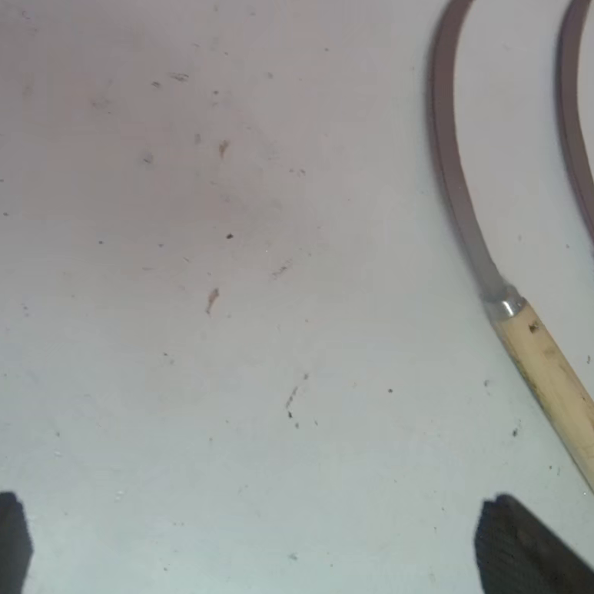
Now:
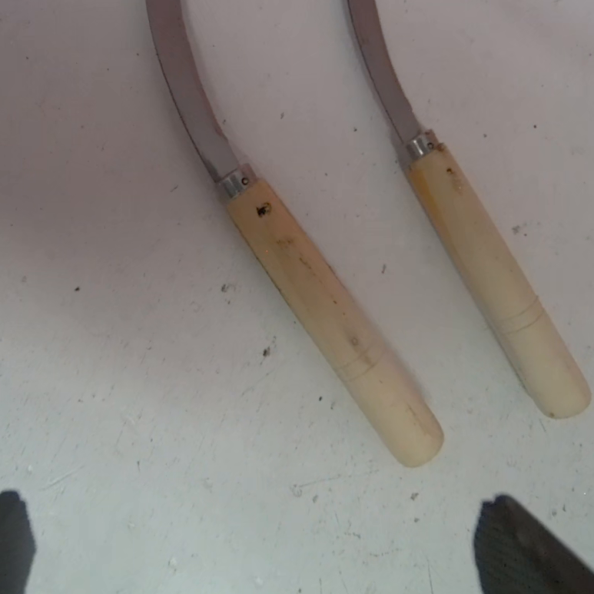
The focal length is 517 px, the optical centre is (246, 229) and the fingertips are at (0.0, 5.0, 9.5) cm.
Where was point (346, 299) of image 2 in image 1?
[586, 394]
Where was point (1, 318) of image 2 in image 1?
[340, 418]
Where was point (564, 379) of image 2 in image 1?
out of view
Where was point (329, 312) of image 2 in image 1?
[579, 406]
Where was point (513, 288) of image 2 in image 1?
out of view
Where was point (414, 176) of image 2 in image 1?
out of view
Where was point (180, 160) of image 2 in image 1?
[458, 282]
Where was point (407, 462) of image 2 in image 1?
out of view
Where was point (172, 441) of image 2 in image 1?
[455, 509]
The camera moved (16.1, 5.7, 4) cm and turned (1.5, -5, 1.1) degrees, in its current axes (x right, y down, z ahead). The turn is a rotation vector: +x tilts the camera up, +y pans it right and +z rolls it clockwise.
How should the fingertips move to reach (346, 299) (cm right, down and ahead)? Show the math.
In image 1: (586, 394)
Lens distortion: small
Corrected for the turn = (586, 394) rotated by (-1.5, 5, -1.1) degrees = (662, 413)
Parallax in x = 662 - 346 = 316 px
Pixels from centre = 662 - 246 = 416 px
Depth = (focal length * move right - pixels from centre * move ahead) / parallax = (517 * 16.1 - 416 * 4) / 316 = (8323.7 - 1664) / 316 = 6659.7 / 316 = 21.1 cm
Right of the camera ≈ 4.1 cm
Down from the camera ≈ 2.7 cm
Offset = (right, down, depth) - fingertips = (4.1, 2.7, 21.1) - (0.0, 5.0, 9.5) = (4.1, -2.3, 11.6) cm
Between the fingers? no
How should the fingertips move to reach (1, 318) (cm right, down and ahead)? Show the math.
In image 1: (340, 418)
Lens distortion: small
Corrected for the turn = (340, 418) rotated by (-1.5, 5, -1.1) degrees = (393, 435)
Parallax in x = 393 - 1 = 392 px
Pixels from centre = 393 - 246 = 147 px
Depth = (focal length * move right - pixels from centre * move ahead) / parallax = (517 * 16.1 - 147 * 4) / 392 = (8323.7 - 588) / 392 = 7735.7 / 392 = 19.7 cm
Right of the camera ≈ -9.4 cm
Down from the camera ≈ 3.2 cm
Offset = (right, down, depth) - fingertips = (-9.4, 3.2, 19.7) - (0.0, 5.0, 9.5) = (-9.4, -1.8, 10.2) cm
Between the fingers? no
